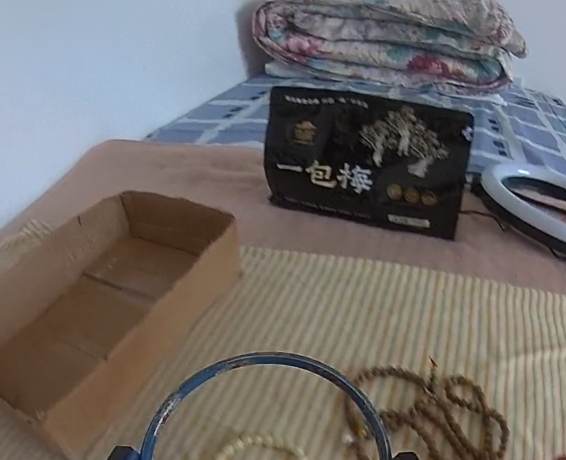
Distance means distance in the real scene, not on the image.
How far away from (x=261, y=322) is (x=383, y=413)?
0.448ft

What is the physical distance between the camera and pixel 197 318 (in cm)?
36.8

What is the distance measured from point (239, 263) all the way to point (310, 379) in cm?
15.0

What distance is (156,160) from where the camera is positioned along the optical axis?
689 millimetres

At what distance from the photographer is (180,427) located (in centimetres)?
27.9

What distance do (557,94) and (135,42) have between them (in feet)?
4.738

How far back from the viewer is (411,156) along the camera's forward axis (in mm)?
462

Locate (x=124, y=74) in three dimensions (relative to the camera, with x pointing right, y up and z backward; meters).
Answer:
(-0.306, 0.331, -0.792)

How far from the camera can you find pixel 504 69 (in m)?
1.007

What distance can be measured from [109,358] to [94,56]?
653 millimetres

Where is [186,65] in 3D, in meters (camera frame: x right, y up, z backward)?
(-0.223, 0.416, -0.985)

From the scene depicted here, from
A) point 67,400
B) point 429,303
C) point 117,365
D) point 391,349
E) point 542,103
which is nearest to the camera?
point 67,400

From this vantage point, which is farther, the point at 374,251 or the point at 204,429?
the point at 374,251

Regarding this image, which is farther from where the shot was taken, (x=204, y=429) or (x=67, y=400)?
(x=204, y=429)

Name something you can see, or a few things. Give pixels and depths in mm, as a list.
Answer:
- folded floral quilt (385, 31): 1080 mm

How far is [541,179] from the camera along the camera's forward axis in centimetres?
60.9

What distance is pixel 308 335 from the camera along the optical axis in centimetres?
35.4

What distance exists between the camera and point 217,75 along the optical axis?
1.121 metres
